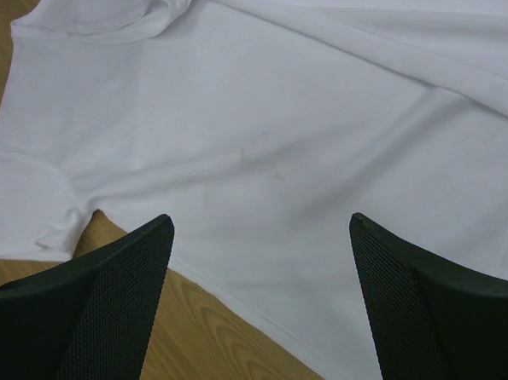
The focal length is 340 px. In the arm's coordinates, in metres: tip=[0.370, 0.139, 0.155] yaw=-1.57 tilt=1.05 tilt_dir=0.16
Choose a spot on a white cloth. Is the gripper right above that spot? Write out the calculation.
White cloth: at (258, 107)
Spot straight below the gripper: (310, 225)
Gap right in the image ~ -0.044 m
Gap up in the image ~ 0.108 m
Image right, in the arm's axes = (cos(yaw), sin(yaw)) = (cos(-1.57), sin(-1.57)) = (0.001, -1.000)
Image up, in the arm's axes = (-sin(yaw), cos(yaw)) = (1.000, 0.001)
Move = gap right * image right + gap up * image up = -0.044 * (0.001, -1.000) + 0.108 * (1.000, 0.001) = (0.108, 0.044) m
Target = tip + move = (0.370, 0.139) + (0.108, 0.044) = (0.478, 0.183) m
Length of the move = sqrt(0.108**2 + 0.044**2) = 0.117 m
Lined up (within 0.02 m)? 0.117 >= 0.02, so no
